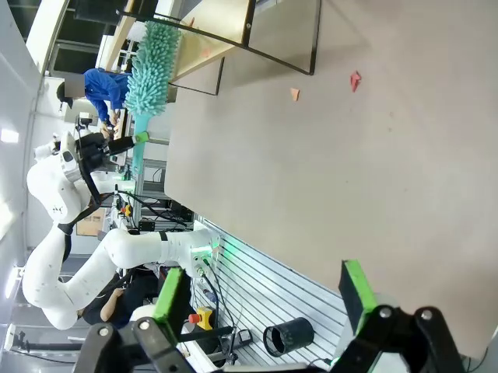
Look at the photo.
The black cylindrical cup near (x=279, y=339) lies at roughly 25 inches from the camera.
